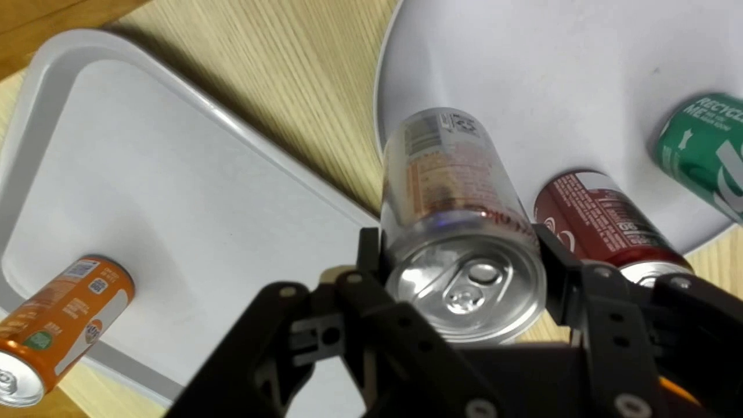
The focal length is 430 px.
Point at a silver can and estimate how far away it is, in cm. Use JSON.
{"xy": [455, 168], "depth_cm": 15.7}
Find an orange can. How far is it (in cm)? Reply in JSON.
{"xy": [69, 321], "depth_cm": 30.7}
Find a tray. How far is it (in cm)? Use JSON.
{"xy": [186, 162], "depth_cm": 31.4}
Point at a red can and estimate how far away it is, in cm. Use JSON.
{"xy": [603, 216], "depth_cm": 23.6}
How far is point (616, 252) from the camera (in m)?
0.212
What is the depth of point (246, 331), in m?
0.101
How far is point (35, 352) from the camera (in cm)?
27.9
